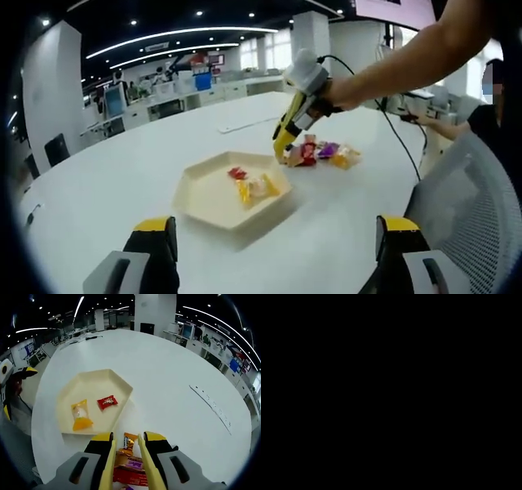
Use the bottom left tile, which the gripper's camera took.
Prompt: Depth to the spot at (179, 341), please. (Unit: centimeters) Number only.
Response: 249.8

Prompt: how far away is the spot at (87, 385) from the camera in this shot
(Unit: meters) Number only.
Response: 0.253

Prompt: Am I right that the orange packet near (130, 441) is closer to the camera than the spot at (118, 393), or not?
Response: Yep.

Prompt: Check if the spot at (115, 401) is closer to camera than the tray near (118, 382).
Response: Yep.

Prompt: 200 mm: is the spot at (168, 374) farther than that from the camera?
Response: Yep.

